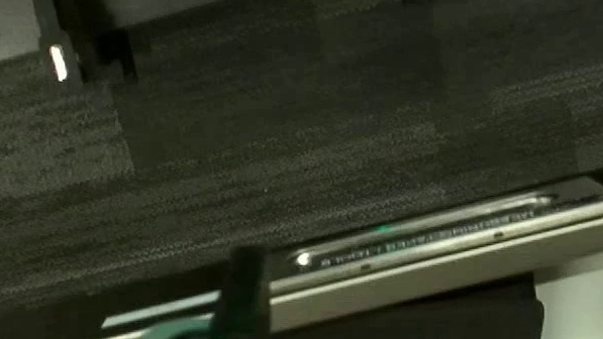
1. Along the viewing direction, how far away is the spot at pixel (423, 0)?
1.37 m
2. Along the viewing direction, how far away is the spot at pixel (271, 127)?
1.43 m
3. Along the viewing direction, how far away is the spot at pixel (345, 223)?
1.48 m
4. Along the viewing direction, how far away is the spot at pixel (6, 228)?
1.48 m
